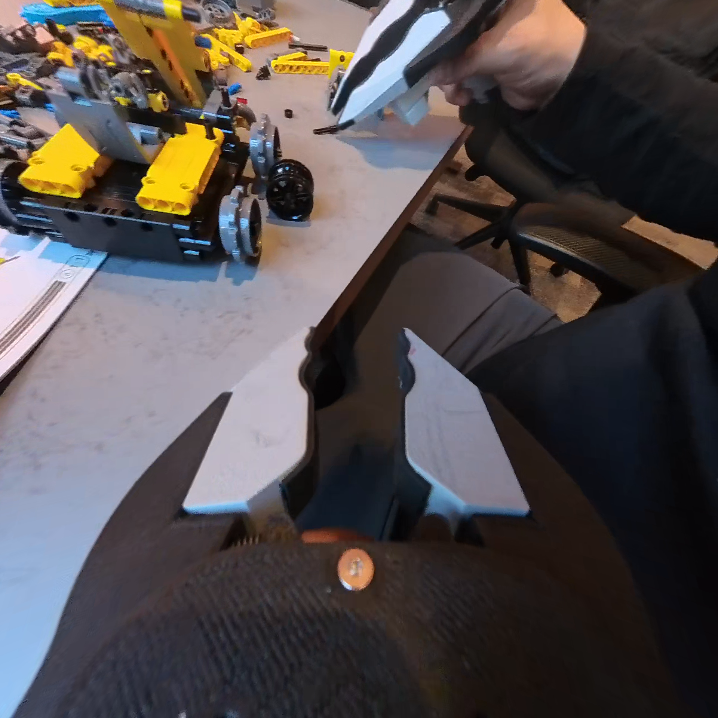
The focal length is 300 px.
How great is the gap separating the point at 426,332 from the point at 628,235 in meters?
0.256

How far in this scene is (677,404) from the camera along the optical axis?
0.124 metres

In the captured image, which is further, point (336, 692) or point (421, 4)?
point (421, 4)

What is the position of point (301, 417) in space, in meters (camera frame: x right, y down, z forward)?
(-0.016, 0.016, 0.084)

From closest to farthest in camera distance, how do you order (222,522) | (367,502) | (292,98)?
1. (222,522)
2. (367,502)
3. (292,98)

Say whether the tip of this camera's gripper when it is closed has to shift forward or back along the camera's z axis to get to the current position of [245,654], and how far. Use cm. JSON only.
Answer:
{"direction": "back", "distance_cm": 11.1}

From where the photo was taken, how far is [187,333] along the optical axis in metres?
0.155

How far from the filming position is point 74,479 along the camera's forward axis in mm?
116

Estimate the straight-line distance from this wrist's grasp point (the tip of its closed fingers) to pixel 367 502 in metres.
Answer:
0.128

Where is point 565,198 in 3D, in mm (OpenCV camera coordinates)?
(542, -420, 789)

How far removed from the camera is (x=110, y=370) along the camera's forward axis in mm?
139

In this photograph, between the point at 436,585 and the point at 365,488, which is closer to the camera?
the point at 436,585

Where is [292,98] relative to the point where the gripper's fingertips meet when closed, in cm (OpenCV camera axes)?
(-6.5, -23.8, 14.1)

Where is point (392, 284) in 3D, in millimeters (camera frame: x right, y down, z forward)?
(34, -76, 307)

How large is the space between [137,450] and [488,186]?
1.872 m

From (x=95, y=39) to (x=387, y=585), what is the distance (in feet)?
1.522

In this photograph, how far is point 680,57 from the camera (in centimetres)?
59.6

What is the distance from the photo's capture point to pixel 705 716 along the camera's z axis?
8.5 cm

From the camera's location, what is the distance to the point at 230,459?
7.2 cm

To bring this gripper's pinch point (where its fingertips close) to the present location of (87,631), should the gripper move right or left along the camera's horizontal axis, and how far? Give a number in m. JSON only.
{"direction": "left", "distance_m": 0.041}

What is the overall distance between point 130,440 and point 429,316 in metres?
0.248

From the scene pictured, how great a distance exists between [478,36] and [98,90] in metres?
0.240

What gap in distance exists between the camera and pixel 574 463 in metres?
0.131

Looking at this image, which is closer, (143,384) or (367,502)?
(143,384)

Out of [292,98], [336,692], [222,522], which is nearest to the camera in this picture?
[336,692]

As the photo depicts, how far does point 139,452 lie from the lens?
125mm

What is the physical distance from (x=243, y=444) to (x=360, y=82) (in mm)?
321
